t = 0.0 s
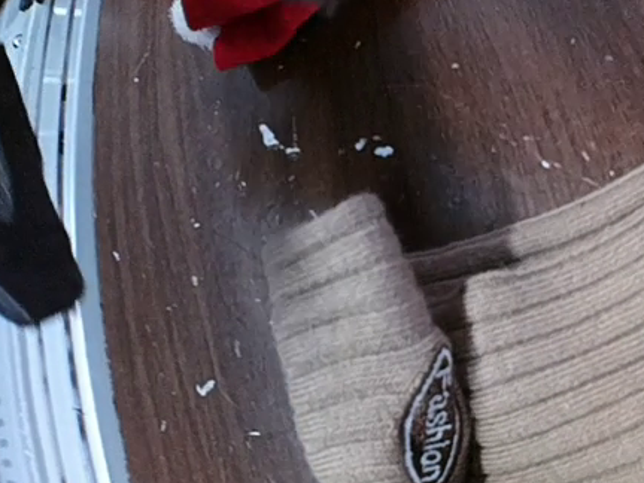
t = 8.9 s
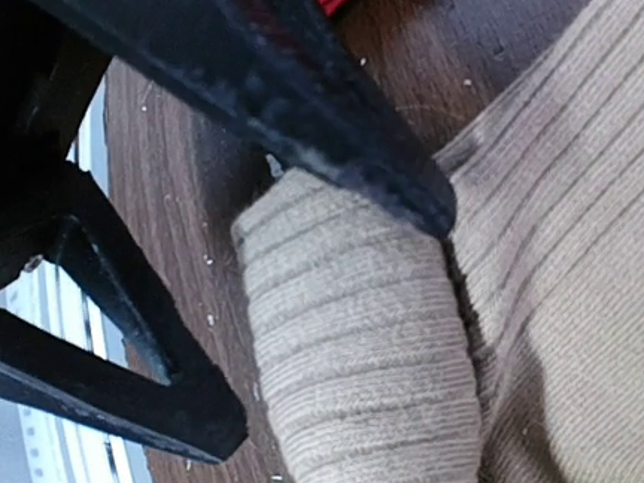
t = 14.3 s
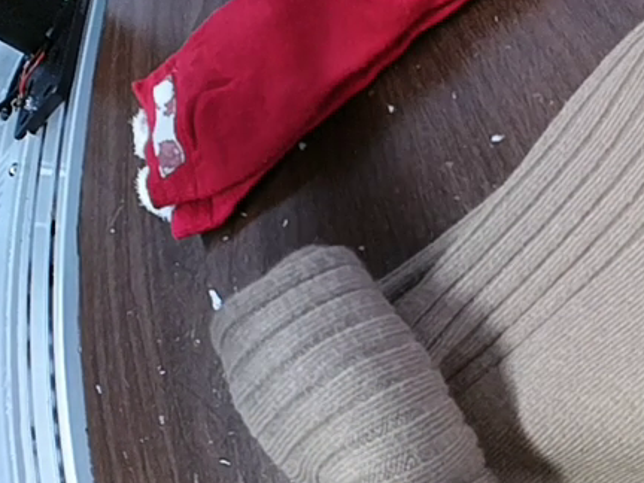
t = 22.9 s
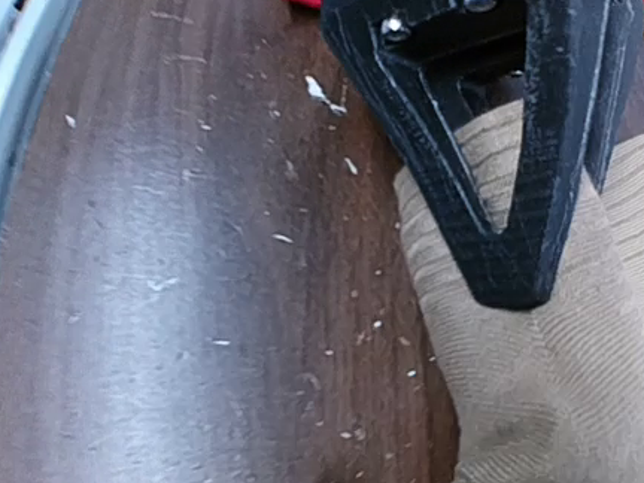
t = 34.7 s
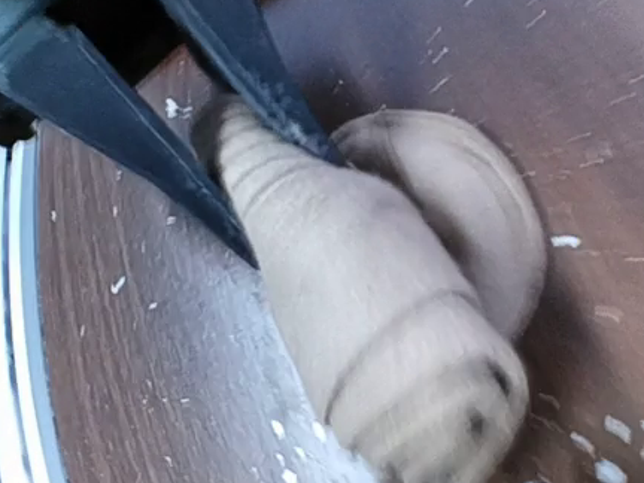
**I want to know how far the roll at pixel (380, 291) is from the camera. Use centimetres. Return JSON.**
{"answer_cm": 8.9}

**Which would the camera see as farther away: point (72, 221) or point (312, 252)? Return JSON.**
{"answer": "point (72, 221)"}

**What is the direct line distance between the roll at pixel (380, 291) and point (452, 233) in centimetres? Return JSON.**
{"answer_cm": 4.7}

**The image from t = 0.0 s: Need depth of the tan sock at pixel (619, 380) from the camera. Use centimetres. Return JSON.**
{"answer_cm": 7.7}

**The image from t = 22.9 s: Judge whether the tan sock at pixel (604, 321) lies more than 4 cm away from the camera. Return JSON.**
{"answer": true}

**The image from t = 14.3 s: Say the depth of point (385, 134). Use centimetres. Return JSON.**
{"answer_cm": 13.6}

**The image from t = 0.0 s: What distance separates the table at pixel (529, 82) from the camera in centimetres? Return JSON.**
{"answer_cm": 9.9}

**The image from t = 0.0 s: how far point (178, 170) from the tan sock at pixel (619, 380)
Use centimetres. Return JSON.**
{"answer_cm": 13.9}

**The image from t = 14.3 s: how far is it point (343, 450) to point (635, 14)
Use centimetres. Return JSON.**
{"answer_cm": 12.0}

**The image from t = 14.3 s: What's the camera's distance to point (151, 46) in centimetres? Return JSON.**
{"answer_cm": 24.0}

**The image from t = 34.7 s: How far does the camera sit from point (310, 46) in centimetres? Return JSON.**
{"answer_cm": 18.1}

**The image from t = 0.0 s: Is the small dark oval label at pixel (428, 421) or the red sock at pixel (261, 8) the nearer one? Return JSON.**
{"answer": "small dark oval label"}

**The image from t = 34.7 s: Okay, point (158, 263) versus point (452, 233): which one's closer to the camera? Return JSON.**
{"answer": "point (452, 233)"}

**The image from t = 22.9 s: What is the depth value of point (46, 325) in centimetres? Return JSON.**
{"answer_cm": 12.0}

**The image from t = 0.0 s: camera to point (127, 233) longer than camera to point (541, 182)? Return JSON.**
{"answer": true}

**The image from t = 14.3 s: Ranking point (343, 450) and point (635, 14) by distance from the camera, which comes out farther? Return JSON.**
{"answer": "point (635, 14)"}

